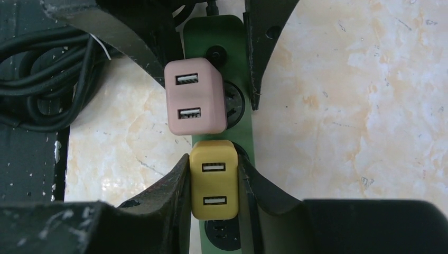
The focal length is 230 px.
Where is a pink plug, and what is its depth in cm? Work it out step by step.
Pixel: (193, 103)
Opposite edges: (192, 58), (198, 134)
Span in pixels = sqrt((198 - 192)^2 + (134 - 58)^2) = 76 px
Real span ≈ 3.9 cm
Depth = focal length * real span / span in pixels = 230 * 3.9 / 76 = 11.8 cm
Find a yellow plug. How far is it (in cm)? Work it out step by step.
Pixel: (214, 182)
Opposite edges: (213, 140), (214, 219)
Span in pixels = sqrt((214 - 213)^2 + (219 - 140)^2) = 79 px
Real span ≈ 4.2 cm
Depth = focal length * real span / span in pixels = 230 * 4.2 / 79 = 12.2 cm
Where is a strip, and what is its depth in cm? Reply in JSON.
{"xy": [224, 37], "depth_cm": 16.2}
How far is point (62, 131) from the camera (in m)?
0.20
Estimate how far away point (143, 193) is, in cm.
8.6
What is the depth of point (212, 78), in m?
0.12
